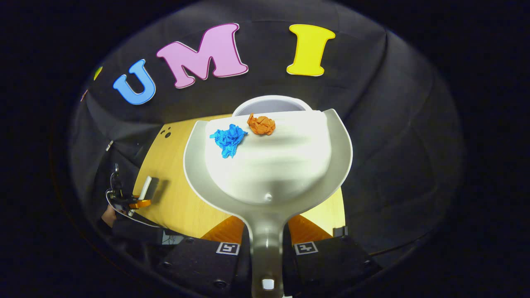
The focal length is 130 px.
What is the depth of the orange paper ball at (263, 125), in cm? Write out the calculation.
True size: about 3.9 cm
Endpoints: (247, 122), (274, 128)
Size in the image = sqrt((274 - 247)^2 + (128 - 122)^2) = 28 px
Depth = focal length * true size / size in the image = 130 * 3.9 / 28 = 18.1 cm
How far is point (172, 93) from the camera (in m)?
0.397
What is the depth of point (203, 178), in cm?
14.5
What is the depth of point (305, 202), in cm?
12.4
